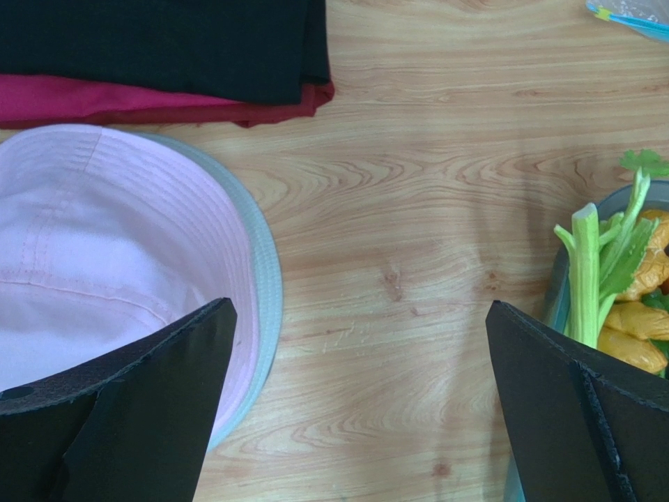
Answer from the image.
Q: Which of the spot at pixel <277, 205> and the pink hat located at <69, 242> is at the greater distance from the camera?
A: the spot at pixel <277, 205>
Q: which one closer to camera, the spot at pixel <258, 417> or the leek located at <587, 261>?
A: the leek located at <587, 261>
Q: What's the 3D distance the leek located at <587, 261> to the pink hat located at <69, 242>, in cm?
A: 31.3 cm
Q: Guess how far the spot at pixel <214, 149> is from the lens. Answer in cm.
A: 38.3 cm
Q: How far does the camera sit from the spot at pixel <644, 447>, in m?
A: 0.064 m
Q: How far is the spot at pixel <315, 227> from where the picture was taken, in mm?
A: 388 mm
